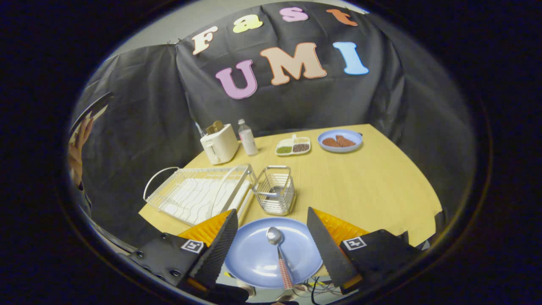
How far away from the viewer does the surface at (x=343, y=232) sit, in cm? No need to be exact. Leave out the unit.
8
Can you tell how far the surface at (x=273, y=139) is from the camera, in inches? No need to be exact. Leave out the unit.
30
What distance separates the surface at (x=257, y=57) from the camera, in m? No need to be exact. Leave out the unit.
0.65
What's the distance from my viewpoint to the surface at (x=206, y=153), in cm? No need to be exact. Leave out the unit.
65
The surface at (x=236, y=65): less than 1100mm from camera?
yep
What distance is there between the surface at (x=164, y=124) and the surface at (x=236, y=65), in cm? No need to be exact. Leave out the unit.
71
